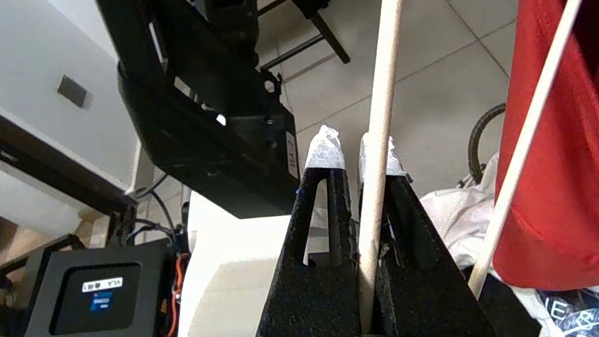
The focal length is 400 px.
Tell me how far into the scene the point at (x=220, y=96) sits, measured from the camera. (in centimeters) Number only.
30.5

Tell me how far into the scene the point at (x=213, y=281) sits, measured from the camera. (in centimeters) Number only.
29.2

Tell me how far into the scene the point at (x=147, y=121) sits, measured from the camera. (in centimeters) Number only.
20.2

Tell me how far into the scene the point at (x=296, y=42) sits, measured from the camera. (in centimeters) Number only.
155.8

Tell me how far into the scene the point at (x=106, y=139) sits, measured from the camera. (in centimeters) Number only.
145.6

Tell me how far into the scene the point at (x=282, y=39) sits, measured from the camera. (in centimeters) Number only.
161.8

